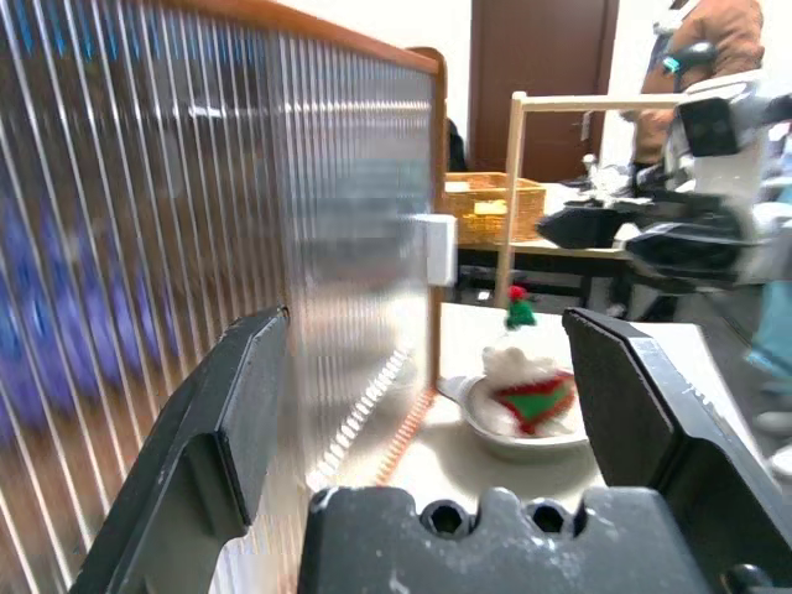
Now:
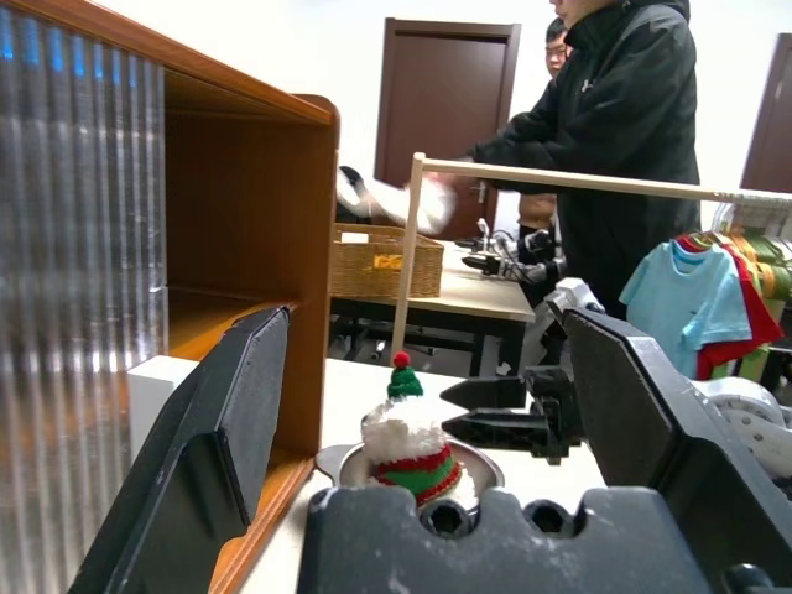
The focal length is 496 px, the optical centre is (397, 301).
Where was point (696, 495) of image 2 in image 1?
on the gripper
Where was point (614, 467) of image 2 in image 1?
on the gripper
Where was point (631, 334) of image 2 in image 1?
on the gripper
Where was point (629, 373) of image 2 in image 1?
on the gripper
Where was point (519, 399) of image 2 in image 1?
hidden
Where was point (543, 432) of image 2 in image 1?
hidden
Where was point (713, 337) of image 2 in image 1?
out of view
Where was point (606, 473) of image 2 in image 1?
on the gripper
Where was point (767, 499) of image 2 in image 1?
on the gripper
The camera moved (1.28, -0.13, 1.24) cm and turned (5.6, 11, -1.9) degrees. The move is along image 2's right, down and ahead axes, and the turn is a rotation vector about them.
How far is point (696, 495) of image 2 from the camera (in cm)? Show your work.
Match in image 1: it moves with the camera, so can't triangulate
Depth ≈ 6.9 cm
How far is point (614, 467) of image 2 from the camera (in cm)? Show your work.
Match in image 1: it moves with the camera, so can't triangulate
Depth ≈ 8.6 cm
